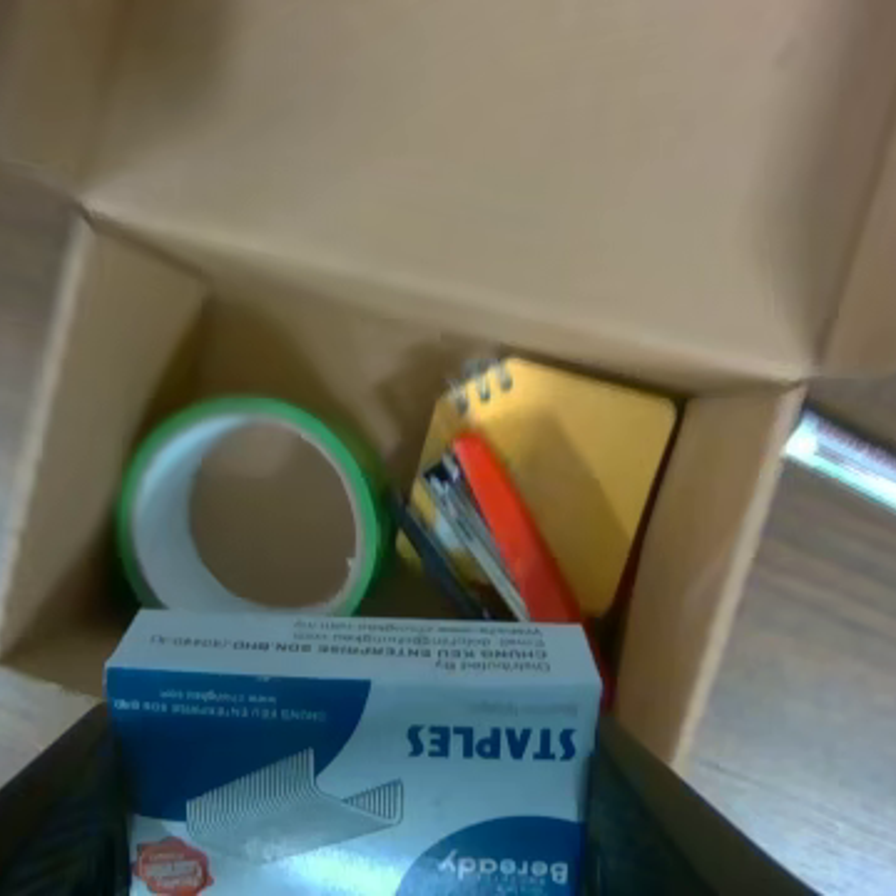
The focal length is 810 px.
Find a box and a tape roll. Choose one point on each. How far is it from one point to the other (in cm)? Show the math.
Box: pixel (357, 750), depth ≈ 8.1 cm
Tape roll: pixel (175, 583), depth ≈ 28.8 cm
Offset in the image plane ≈ 6.6 cm
Depth offset = 28.8 − 8.1 = 20.7 cm
Straight-line distance = √(offset in the image plane² + depth offset²) = √(6.6² + 20.7²) = 21.7 cm
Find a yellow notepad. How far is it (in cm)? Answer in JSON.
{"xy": [573, 426], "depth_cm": 28.1}
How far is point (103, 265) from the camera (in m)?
0.229
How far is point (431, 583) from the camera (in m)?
0.284
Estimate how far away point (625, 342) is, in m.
0.202
